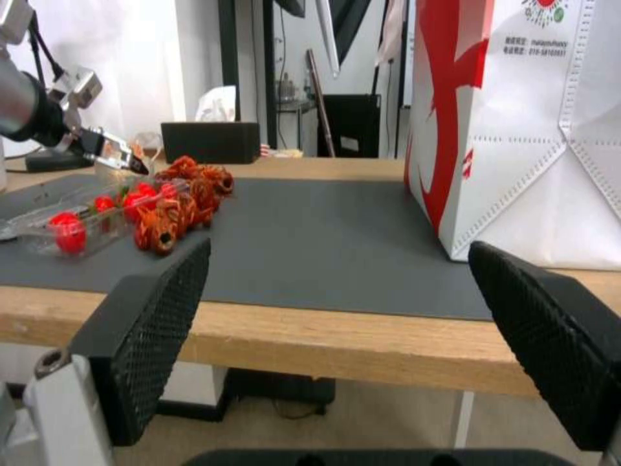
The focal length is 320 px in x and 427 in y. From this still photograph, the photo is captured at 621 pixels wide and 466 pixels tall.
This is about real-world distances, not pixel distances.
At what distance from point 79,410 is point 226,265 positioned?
0.892 feet

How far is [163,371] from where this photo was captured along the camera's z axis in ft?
0.288

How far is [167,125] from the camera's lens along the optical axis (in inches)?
30.68

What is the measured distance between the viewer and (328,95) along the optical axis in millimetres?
2806

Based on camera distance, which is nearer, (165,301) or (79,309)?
(165,301)

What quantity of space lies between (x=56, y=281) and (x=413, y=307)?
13.11 inches

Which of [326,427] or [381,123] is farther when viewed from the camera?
[381,123]

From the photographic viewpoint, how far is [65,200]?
489 mm

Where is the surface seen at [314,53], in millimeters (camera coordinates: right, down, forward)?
(21, -1176, 2717)

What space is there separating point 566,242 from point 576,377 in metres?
0.291

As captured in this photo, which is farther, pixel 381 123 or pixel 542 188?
pixel 381 123

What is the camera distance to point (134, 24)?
0.841 meters

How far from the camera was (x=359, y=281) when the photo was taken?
11.62 inches

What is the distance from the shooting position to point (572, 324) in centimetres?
7.6

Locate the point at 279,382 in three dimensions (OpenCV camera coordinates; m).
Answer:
(-0.120, 0.419, 1.186)

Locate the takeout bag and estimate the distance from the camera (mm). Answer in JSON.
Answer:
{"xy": [518, 129], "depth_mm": 284}

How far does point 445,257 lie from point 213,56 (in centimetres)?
93.2

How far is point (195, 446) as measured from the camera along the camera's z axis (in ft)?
3.362
